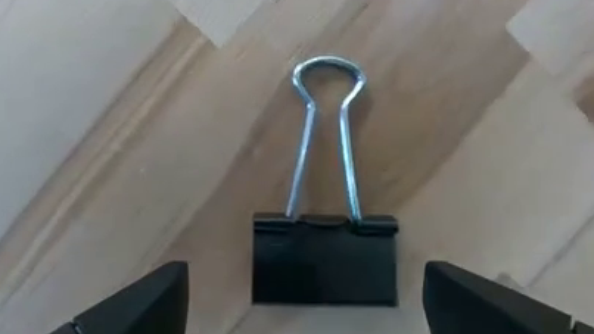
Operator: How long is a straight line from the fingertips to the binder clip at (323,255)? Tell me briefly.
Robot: Roughly 0.4 in.
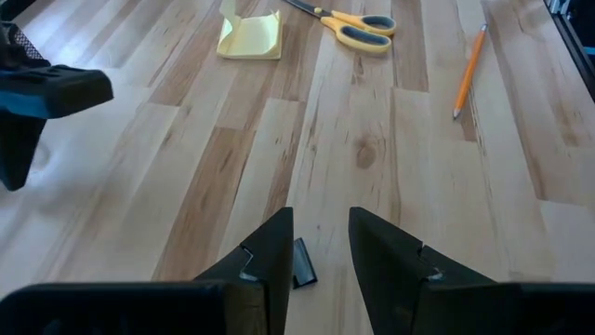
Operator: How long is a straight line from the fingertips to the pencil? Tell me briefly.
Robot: Roughly 12.8 in.
